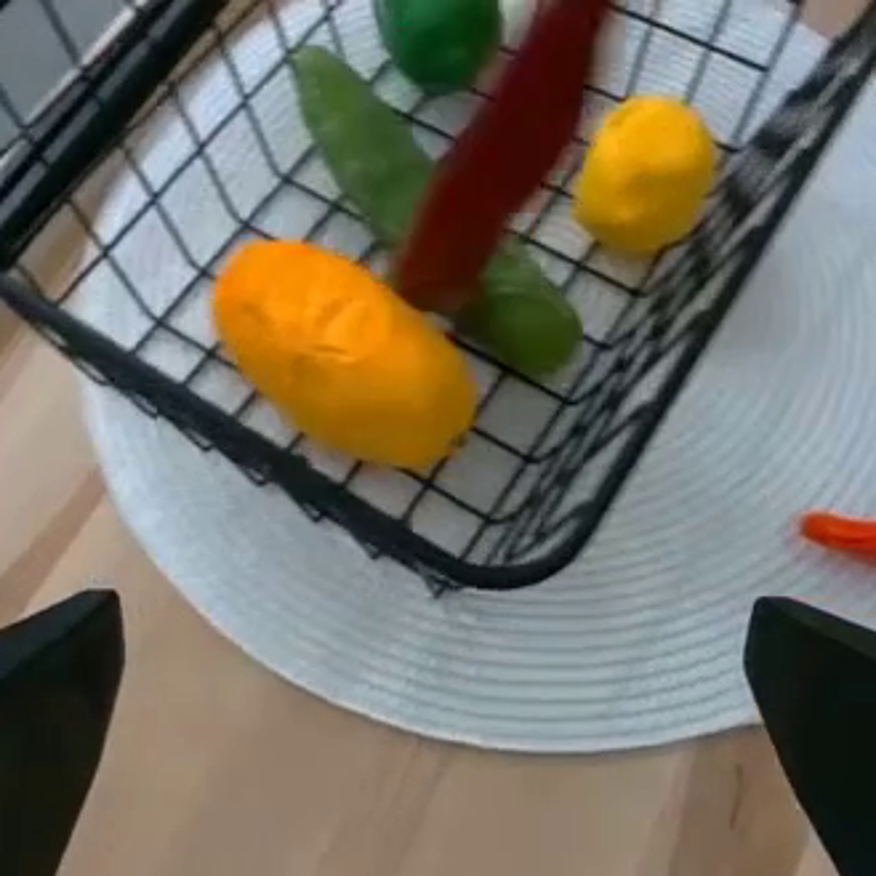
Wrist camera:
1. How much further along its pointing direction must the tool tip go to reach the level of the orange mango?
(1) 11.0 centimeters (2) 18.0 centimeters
2
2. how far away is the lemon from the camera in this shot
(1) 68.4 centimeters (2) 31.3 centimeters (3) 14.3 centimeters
2
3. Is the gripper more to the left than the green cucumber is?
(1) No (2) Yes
1
